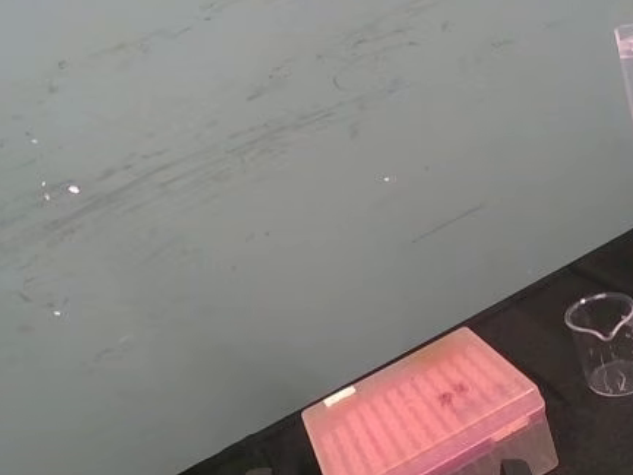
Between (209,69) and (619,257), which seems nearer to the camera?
(619,257)

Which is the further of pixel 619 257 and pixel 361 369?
pixel 361 369

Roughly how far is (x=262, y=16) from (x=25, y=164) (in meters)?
0.273

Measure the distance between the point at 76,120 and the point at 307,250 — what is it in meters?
0.270

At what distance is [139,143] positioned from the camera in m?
0.604

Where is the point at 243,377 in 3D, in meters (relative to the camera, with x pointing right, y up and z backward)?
(-0.087, -0.169, -0.699)

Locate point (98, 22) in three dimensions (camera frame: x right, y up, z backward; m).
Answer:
(-0.203, 0.201, -0.571)

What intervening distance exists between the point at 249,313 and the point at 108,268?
159mm

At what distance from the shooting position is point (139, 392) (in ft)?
2.216

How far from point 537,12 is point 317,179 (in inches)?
12.56

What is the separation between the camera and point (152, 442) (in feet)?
2.282

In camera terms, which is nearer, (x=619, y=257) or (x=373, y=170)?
(x=619, y=257)

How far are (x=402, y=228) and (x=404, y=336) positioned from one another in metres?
0.143

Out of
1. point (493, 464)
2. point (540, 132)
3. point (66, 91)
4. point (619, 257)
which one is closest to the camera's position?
point (493, 464)

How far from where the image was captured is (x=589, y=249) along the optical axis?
29.72 inches

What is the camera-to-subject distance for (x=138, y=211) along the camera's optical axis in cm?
62.1

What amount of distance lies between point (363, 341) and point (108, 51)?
0.424m

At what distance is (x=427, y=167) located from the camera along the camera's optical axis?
0.679 m

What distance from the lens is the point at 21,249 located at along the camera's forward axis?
1.991 ft

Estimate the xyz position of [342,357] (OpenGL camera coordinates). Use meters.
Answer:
(0.034, -0.150, -0.721)

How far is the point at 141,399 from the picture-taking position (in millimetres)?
678

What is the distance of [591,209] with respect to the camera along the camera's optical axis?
29.36 inches

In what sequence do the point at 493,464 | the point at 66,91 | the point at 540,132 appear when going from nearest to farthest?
the point at 493,464 < the point at 66,91 < the point at 540,132
